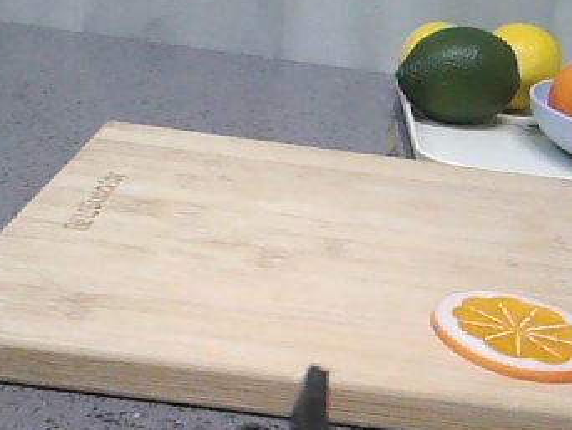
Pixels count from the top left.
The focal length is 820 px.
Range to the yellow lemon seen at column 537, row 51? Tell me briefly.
Roughly 63.3cm.
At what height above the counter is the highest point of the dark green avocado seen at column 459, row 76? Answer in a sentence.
Its top is 6.1cm up.
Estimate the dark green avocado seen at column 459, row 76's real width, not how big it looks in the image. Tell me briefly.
About 7.7cm across.
